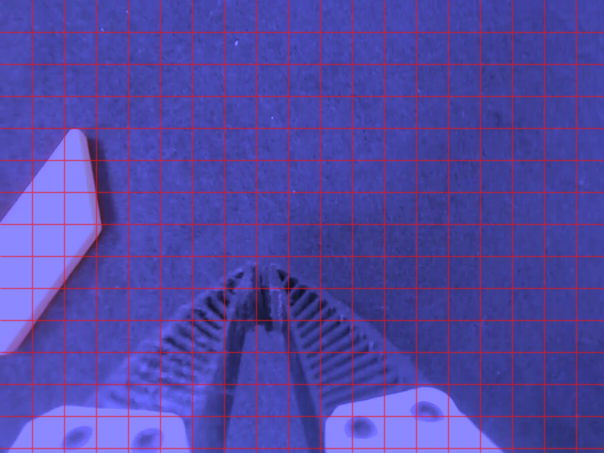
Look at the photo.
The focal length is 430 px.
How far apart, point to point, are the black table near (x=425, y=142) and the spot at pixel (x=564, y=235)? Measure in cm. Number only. 5.9
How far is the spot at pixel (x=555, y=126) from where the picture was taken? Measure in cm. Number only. 15.6
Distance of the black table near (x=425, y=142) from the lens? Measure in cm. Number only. 15.3
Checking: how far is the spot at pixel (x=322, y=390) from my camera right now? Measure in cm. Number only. 8.5
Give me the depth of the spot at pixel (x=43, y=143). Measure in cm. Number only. 14.8
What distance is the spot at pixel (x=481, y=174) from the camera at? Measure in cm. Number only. 15.3
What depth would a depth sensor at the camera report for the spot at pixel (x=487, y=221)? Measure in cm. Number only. 15.1
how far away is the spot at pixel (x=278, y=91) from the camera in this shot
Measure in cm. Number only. 15.3
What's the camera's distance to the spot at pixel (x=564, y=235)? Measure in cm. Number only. 15.1
